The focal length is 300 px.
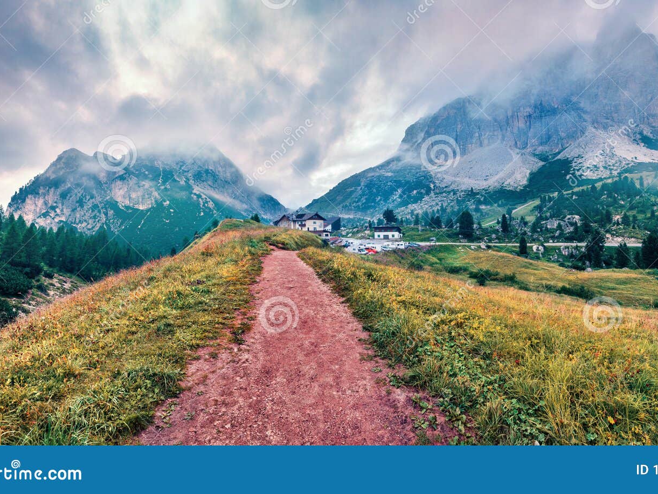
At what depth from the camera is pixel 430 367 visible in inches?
239

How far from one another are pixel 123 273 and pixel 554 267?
80.1 meters

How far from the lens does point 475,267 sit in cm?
6229

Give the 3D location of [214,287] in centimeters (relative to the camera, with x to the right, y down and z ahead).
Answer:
(-475, 173, 1331)

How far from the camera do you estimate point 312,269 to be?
60.3 feet

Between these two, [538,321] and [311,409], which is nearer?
[311,409]

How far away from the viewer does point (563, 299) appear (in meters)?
31.8

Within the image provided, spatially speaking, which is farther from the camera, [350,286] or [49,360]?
[350,286]

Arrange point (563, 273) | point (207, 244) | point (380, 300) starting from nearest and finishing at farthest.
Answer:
point (380, 300)
point (207, 244)
point (563, 273)

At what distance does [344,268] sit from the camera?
1606cm

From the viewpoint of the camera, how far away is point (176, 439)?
4.91 m

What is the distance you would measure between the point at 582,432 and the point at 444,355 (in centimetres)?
275

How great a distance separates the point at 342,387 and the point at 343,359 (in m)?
1.20

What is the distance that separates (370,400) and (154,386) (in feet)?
13.5

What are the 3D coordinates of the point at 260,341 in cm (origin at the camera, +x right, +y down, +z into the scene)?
(-184, 262, 854)

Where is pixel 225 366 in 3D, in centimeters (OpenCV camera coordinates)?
(-230, 274, 713)

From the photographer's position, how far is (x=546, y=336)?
274 inches

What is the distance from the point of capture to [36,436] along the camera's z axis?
4.77m

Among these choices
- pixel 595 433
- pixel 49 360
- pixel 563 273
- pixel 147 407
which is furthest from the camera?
pixel 563 273

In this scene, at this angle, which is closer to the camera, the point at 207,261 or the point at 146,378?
the point at 146,378

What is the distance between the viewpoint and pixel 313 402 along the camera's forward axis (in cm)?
564

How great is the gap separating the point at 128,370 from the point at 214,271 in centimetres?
975

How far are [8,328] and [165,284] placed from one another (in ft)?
14.2
